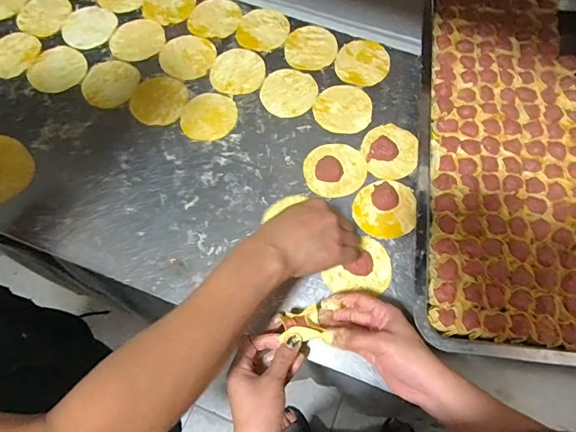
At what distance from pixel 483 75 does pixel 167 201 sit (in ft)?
1.545

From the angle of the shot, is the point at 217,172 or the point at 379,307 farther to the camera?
the point at 217,172

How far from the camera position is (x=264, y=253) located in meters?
0.392

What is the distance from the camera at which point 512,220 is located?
0.504 m

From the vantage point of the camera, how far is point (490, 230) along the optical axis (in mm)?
501

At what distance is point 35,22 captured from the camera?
2.305ft

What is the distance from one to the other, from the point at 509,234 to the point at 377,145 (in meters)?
0.202

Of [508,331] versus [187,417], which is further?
[187,417]

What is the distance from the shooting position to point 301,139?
0.603 meters

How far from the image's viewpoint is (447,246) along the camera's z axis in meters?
0.496

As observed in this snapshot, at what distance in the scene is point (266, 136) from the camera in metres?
0.607

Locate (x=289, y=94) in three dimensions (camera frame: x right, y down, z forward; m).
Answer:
(0.004, -0.179, 0.631)

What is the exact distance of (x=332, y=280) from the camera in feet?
1.703

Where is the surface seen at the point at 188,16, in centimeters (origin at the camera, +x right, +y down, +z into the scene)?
(-15.7, -31.9, 69.6)

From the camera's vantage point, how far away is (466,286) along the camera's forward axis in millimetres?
475

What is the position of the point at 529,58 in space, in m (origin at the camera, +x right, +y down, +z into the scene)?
(0.351, -0.228, 0.599)

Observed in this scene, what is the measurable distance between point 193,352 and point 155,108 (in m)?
0.407

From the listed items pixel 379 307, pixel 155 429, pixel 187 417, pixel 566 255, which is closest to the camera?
pixel 155 429

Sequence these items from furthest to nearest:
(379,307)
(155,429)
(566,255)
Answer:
(566,255), (379,307), (155,429)

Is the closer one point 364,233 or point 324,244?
point 324,244

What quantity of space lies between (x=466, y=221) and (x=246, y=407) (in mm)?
328

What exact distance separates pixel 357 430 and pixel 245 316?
98.6 centimetres

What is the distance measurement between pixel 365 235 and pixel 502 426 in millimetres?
259
